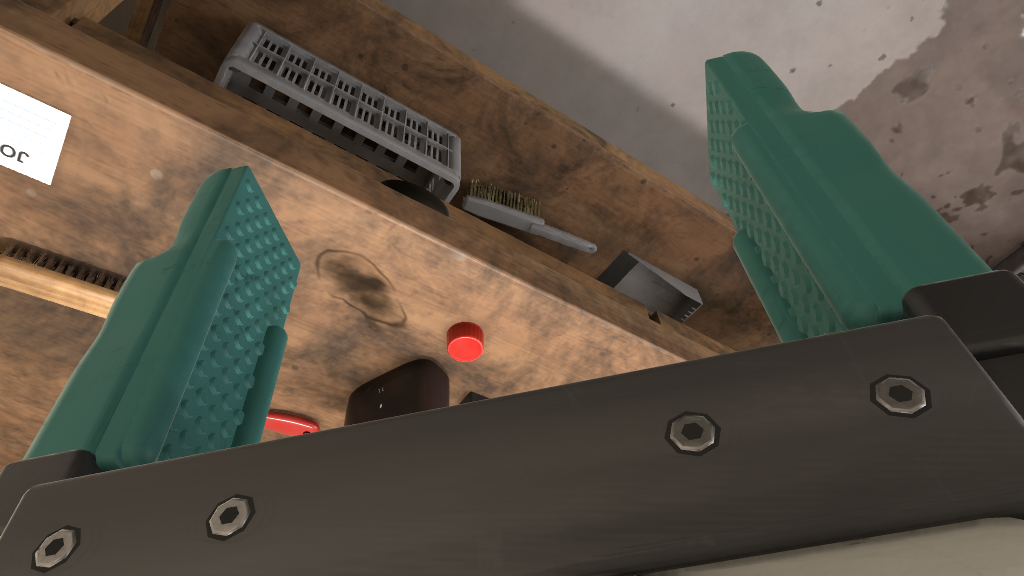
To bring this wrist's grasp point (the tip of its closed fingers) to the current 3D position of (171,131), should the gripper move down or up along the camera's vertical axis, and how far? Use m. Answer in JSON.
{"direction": "up", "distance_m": 0.104}

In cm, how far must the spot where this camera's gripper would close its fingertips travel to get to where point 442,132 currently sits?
114.5

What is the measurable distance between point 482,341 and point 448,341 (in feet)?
0.12

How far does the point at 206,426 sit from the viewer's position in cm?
11.0

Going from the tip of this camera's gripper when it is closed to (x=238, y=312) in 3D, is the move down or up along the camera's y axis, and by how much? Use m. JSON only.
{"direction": "down", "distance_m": 0.030}

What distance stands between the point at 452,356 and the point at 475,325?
1.59 inches

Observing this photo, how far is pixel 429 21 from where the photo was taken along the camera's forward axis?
1.40 m

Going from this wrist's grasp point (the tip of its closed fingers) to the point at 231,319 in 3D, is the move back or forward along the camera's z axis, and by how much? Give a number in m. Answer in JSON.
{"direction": "back", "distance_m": 0.026}

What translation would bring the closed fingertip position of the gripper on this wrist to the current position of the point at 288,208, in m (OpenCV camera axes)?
(-0.196, -0.046, 0.481)

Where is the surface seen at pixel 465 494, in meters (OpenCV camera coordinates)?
(-0.004, 0.018, 0.062)

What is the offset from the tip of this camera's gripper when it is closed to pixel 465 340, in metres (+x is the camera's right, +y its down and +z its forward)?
(-0.042, 0.079, 0.570)

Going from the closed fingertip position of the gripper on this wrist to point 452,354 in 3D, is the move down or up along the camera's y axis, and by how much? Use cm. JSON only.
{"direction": "down", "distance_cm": 9.5}

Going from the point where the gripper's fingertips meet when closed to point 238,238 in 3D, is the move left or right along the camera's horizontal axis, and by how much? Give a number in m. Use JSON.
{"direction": "left", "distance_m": 0.047}

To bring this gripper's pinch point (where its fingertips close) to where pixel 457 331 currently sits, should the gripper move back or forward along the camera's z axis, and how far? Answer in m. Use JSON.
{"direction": "forward", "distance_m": 0.574}

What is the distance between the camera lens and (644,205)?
1.42 meters

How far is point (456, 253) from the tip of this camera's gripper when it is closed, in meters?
0.53

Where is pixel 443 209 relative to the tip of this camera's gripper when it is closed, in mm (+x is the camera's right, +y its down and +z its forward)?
(-71, -62, 631)

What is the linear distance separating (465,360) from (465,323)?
0.132 feet

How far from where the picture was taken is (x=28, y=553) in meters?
0.07

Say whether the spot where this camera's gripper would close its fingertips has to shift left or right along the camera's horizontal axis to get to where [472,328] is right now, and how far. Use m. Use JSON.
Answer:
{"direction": "left", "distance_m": 0.035}
